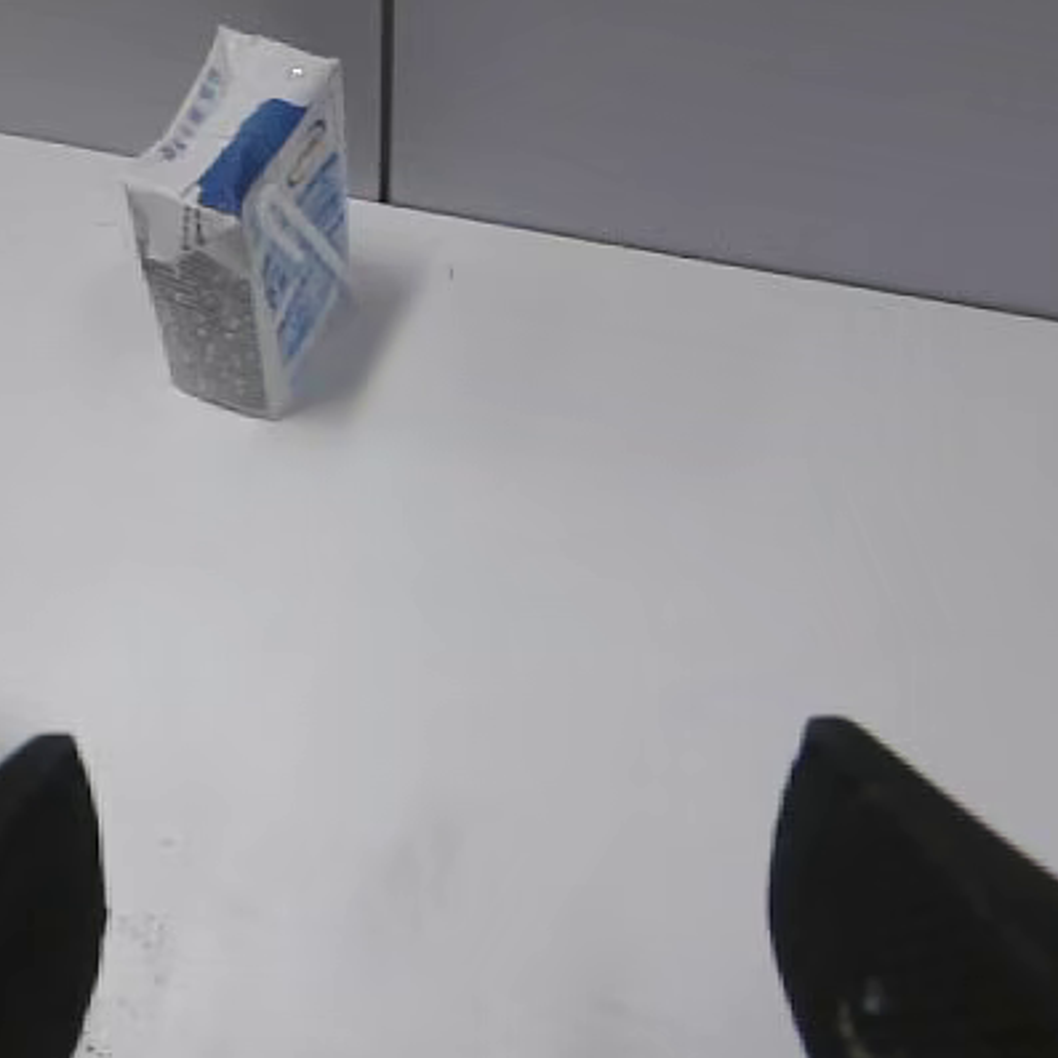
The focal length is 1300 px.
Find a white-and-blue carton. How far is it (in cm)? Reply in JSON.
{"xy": [249, 230], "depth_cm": 35.2}
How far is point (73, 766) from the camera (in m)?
0.112
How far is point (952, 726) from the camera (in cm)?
39.6
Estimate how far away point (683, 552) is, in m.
0.417
